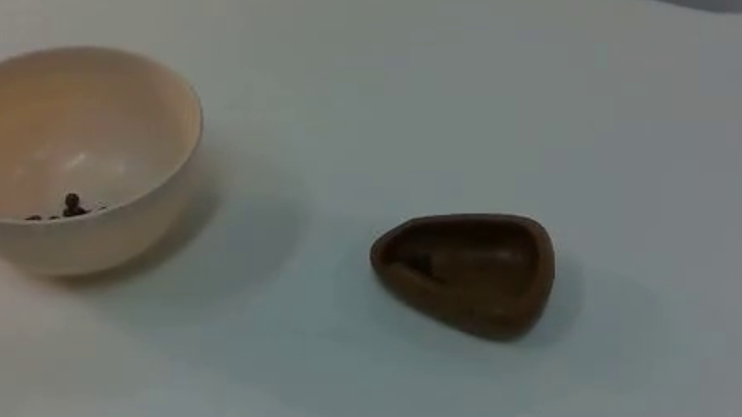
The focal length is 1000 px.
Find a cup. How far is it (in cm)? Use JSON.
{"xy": [467, 268], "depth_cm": 52.4}
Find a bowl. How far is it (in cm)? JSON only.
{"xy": [4, 132], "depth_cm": 56.4}
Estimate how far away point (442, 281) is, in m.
0.52
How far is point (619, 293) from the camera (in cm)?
52.3
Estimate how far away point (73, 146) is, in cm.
58.6
